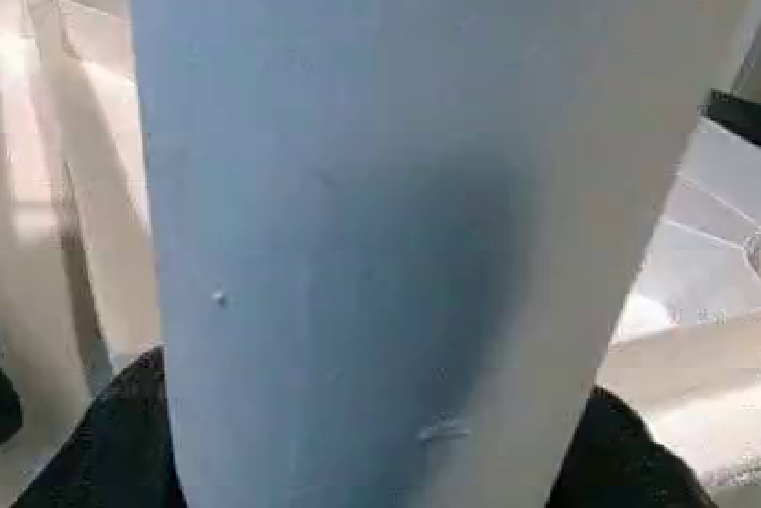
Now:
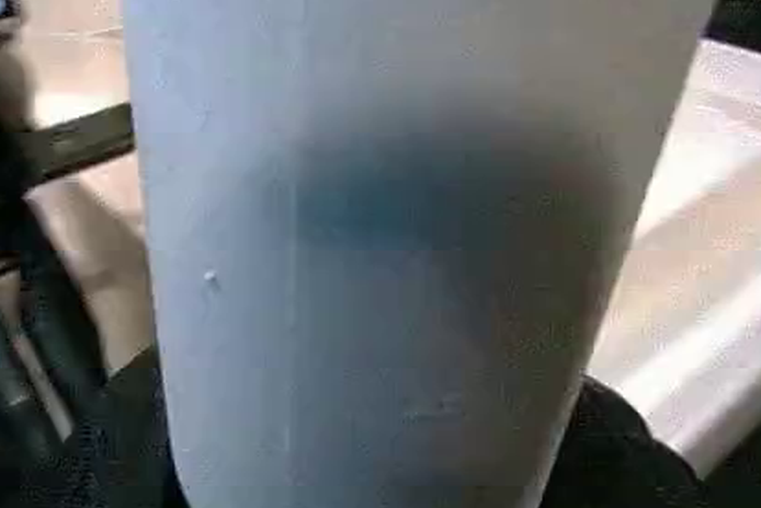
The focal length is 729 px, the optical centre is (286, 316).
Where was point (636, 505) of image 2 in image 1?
on the gripper
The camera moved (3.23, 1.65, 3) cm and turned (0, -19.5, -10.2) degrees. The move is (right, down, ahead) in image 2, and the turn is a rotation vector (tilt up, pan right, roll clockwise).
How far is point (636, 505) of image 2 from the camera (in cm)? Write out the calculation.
Match in image 1: it moves with the camera, so can't triangulate
Depth by eye: about 6.3 cm
